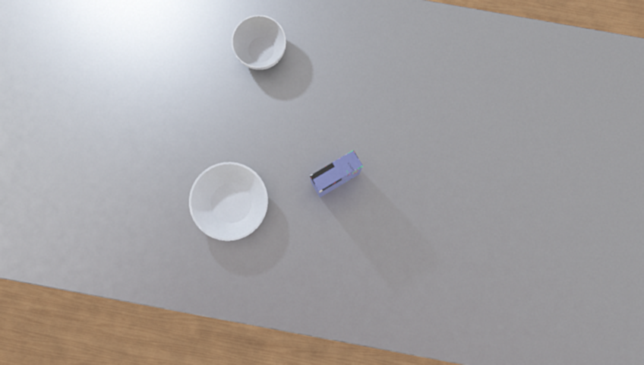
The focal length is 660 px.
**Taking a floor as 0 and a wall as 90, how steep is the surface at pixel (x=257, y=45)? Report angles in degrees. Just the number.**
0

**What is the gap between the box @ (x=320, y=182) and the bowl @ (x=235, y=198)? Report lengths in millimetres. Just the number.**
70

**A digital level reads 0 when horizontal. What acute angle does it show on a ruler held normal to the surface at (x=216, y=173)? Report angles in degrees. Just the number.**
35

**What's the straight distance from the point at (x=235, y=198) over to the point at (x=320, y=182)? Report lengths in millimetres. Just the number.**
167

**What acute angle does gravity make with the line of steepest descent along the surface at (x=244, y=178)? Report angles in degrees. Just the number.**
43

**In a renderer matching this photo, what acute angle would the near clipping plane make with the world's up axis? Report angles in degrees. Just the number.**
84

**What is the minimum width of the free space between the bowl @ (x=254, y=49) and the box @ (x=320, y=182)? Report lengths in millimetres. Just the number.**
187

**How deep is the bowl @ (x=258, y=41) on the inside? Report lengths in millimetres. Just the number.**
43

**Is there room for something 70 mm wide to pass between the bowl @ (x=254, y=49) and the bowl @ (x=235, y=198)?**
yes

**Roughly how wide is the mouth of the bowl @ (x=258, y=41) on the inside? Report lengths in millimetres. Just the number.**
82

